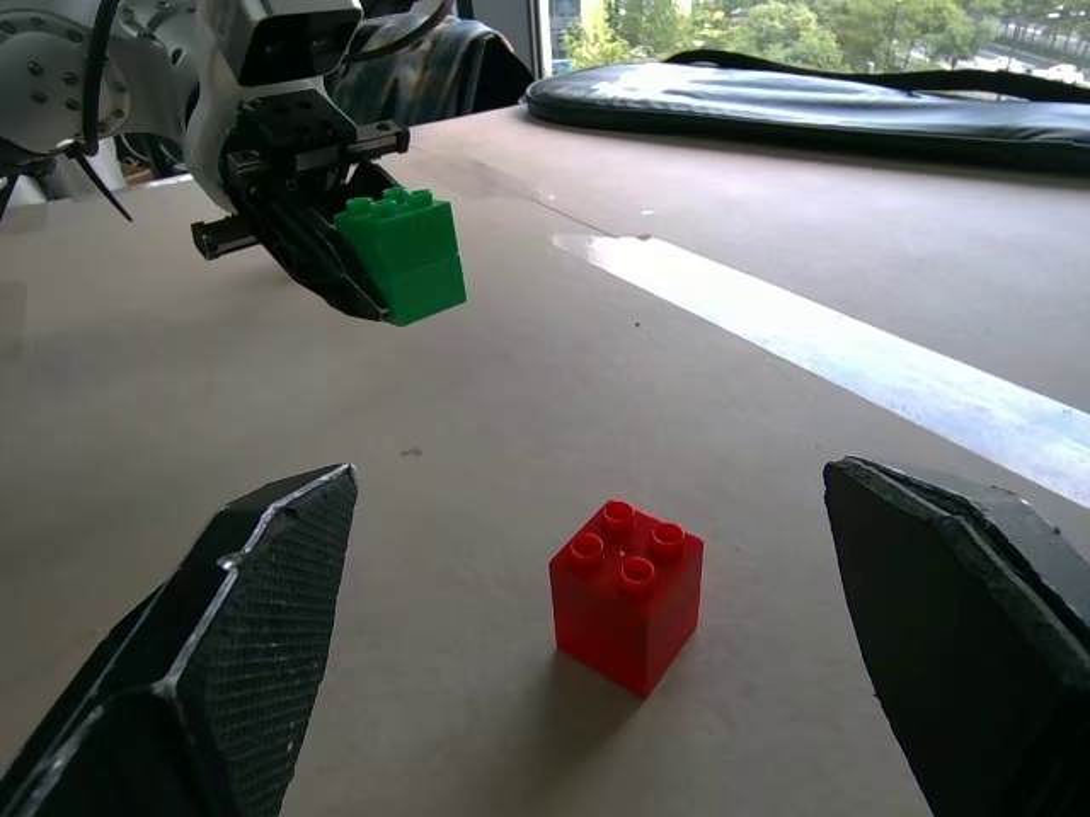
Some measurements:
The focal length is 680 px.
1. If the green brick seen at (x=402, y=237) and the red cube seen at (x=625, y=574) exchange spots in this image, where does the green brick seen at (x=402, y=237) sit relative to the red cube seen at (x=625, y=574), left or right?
Right
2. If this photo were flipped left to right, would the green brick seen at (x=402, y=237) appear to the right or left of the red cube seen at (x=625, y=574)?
Right
